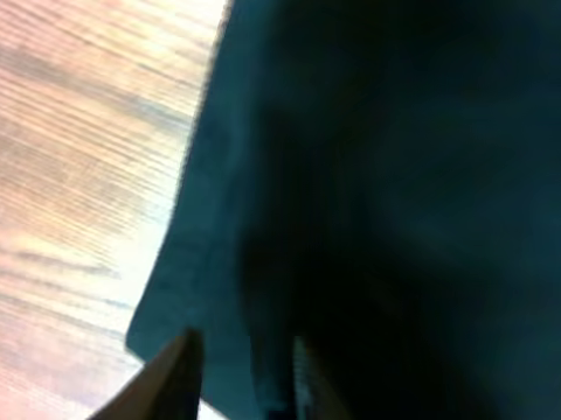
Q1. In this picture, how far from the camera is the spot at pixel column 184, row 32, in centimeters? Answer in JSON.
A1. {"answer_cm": 13.8}

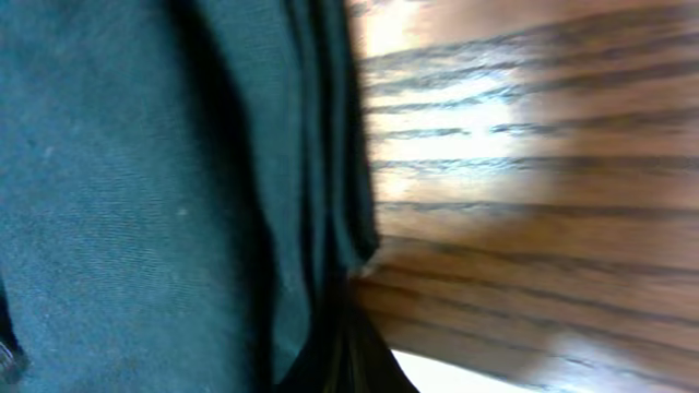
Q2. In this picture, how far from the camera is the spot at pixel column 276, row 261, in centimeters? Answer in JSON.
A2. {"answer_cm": 10.1}

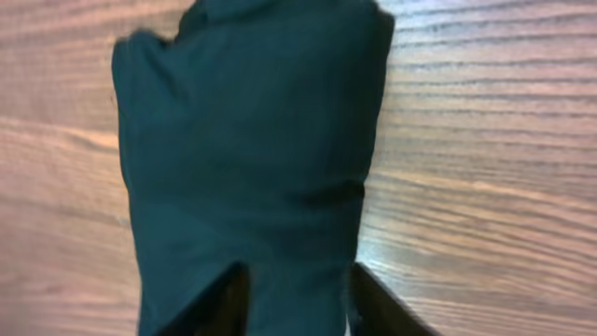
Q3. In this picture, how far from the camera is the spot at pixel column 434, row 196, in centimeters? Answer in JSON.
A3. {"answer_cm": 19.0}

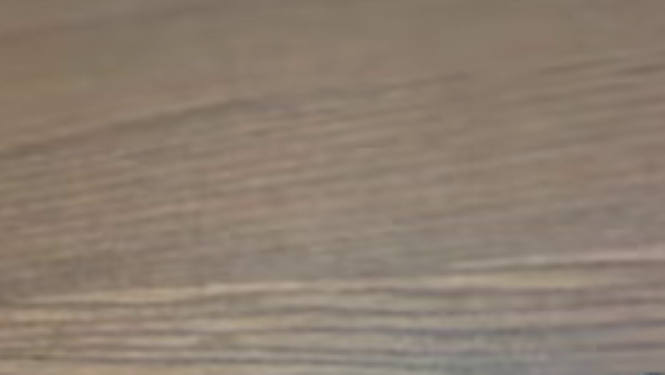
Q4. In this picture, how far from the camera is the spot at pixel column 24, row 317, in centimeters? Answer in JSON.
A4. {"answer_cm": 33.0}

